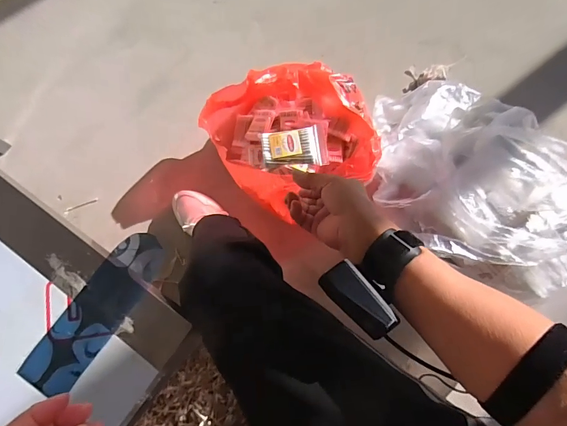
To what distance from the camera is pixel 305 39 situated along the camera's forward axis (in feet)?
3.42

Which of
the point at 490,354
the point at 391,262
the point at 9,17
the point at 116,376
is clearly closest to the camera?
the point at 490,354

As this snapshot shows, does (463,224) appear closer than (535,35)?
Yes

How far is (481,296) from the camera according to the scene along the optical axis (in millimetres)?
284

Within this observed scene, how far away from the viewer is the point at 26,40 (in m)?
0.99

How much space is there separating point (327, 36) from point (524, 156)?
62.1 centimetres

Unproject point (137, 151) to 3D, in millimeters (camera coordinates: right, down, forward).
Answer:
(-378, -159, 949)

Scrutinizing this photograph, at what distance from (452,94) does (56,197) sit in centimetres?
94.4

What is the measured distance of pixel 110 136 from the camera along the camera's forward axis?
0.95 m

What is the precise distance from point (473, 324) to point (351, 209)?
0.14 meters

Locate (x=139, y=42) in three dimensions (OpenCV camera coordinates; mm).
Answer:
(-394, -467, 1004)

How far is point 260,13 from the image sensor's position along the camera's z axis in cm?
103.0

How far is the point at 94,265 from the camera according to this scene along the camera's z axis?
0.41 meters

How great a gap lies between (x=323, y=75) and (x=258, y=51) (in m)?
0.33

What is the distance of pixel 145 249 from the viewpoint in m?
0.42

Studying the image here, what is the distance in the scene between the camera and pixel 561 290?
1.984ft

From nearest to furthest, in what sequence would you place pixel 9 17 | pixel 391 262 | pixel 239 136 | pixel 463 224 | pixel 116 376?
pixel 391 262
pixel 116 376
pixel 463 224
pixel 239 136
pixel 9 17

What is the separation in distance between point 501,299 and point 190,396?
637 mm

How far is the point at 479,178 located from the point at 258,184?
0.43 metres

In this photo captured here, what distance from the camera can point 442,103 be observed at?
76.7 cm

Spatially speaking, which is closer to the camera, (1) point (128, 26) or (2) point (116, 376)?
(2) point (116, 376)

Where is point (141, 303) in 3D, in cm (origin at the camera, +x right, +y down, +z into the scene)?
(-15.7, 9.9, 40.4)
